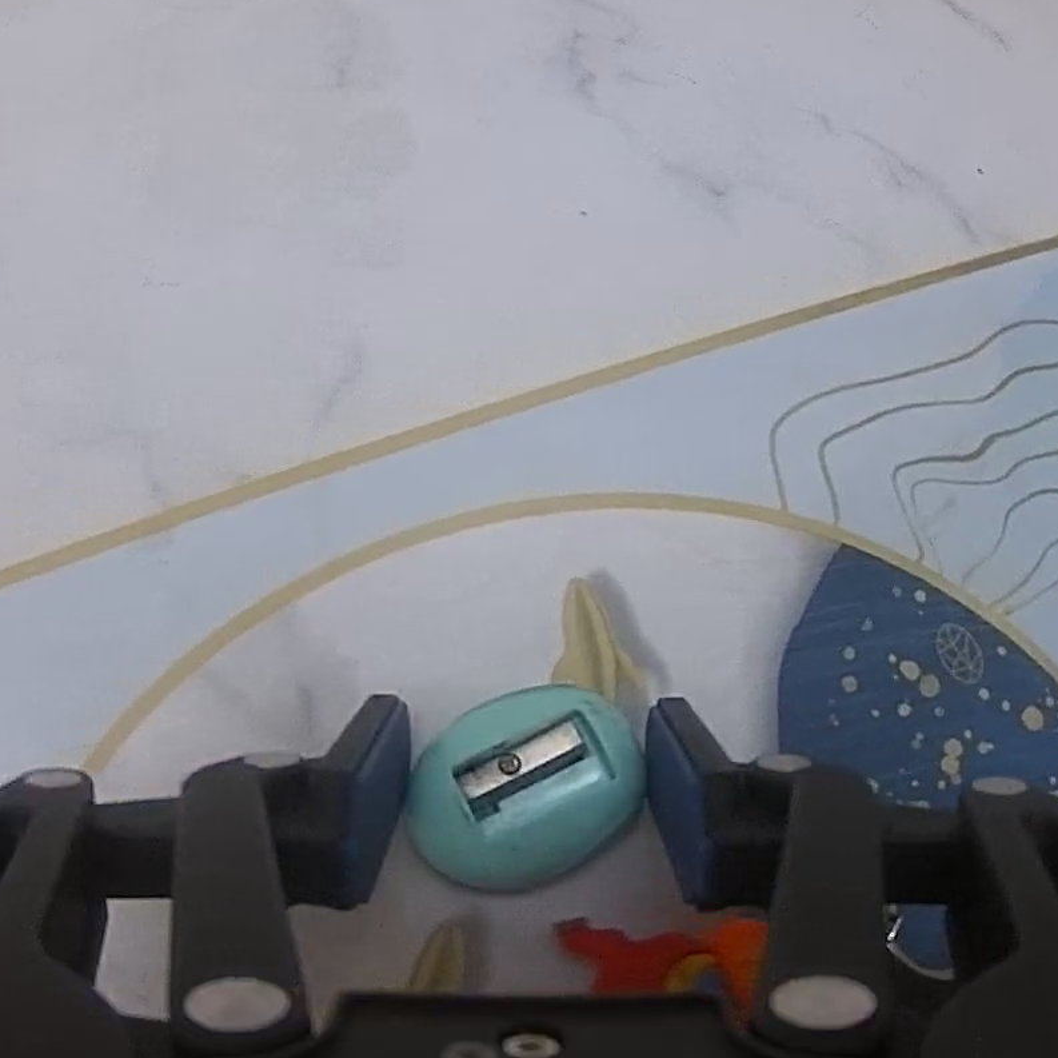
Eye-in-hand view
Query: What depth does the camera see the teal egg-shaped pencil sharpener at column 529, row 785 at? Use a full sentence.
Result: The distance between the lens and the teal egg-shaped pencil sharpener at column 529, row 785 is 5.6 in.
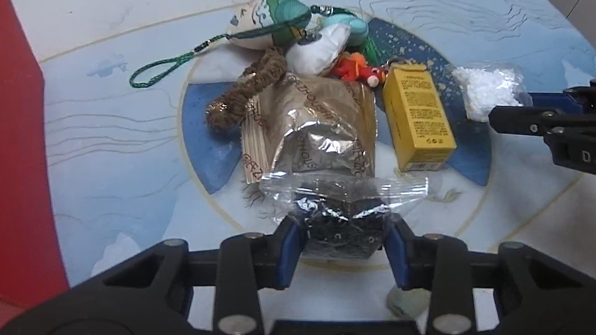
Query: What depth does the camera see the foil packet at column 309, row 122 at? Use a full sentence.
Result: The distance between the lens and the foil packet at column 309, row 122 is 8.1 in.
